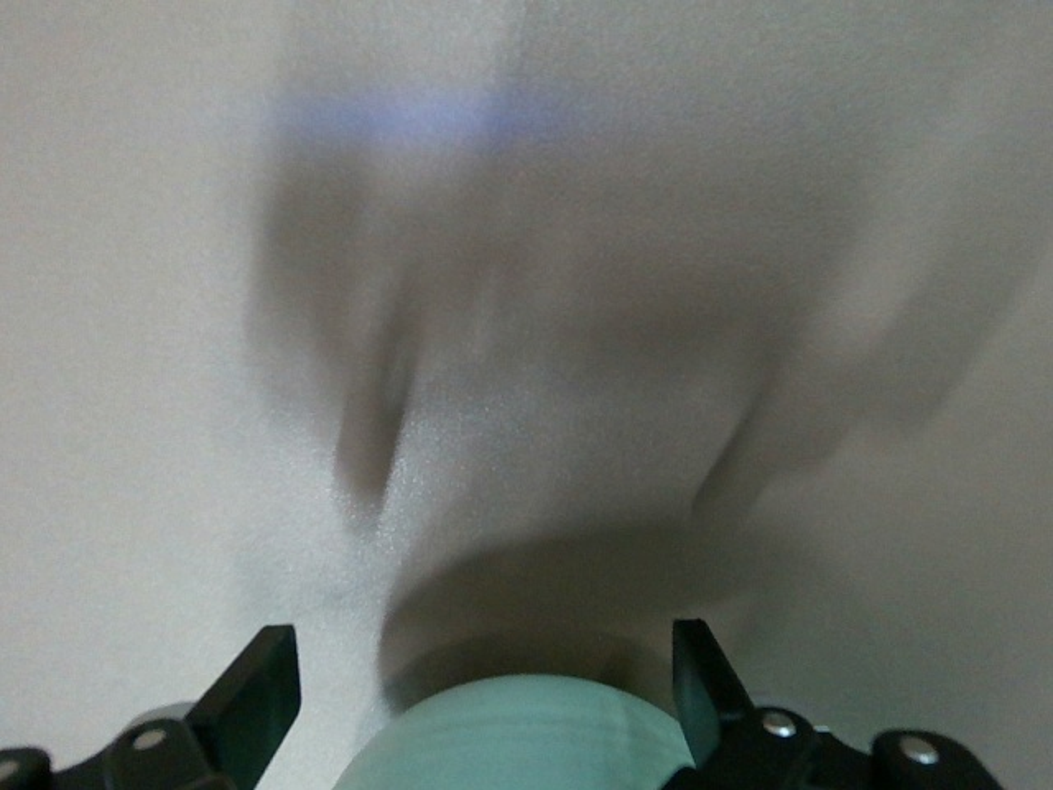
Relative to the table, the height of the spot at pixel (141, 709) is 0.00 m.
